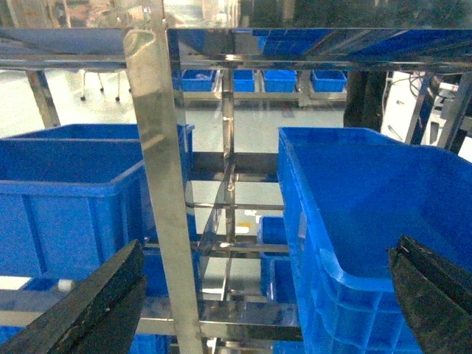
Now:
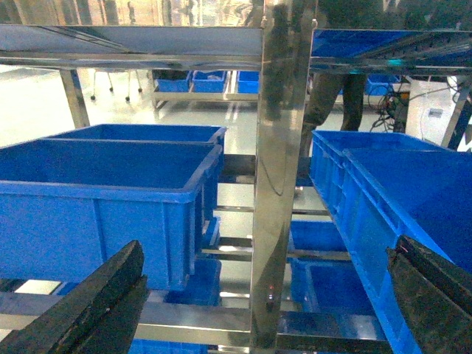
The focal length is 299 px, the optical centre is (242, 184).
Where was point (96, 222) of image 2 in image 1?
[27, 217]
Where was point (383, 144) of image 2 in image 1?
[349, 139]
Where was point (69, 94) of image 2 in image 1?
[37, 94]
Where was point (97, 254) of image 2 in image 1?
[32, 249]
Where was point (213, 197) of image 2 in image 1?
hidden
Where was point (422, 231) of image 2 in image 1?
[320, 220]
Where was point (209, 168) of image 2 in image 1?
hidden
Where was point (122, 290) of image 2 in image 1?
on the gripper
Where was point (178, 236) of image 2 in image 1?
[107, 229]
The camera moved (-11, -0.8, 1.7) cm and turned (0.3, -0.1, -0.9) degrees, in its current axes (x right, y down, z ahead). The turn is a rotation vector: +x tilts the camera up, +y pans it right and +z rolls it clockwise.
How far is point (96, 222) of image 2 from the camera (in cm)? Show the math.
In image 1: (27, 217)
Lens distortion: small
With the camera's turn undone = (27, 217) rotated by (-0.3, 0.1, 0.9) degrees = (27, 215)
Disparity in x = 27 - 96 = -69 px
Pixels from centre = 27 - 242 = -215 px
Depth = (focal length × move right - pixels from centre × move ahead) / disparity = (299 × (-11) - (-215) × 1.7) / (-69) = (-3289 - (-365.5)) / (-69) = -2923.5 / (-69) = 42.4 cm
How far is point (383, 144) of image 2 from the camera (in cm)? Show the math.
In image 1: (349, 139)
Lens distortion: small
With the camera's turn undone = (349, 139) rotated by (-0.3, 0.1, 0.9) degrees = (350, 142)
Disparity in x = 350 - 383 = -33 px
Pixels from centre = 350 - 242 = 108 px
Depth = (focal length × move right - pixels from centre × move ahead) / disparity = (299 × (-11) - 108 × 1.7) / (-33) = (-3289 - 183.6) / (-33) = -3472.6 / (-33) = 105.2 cm
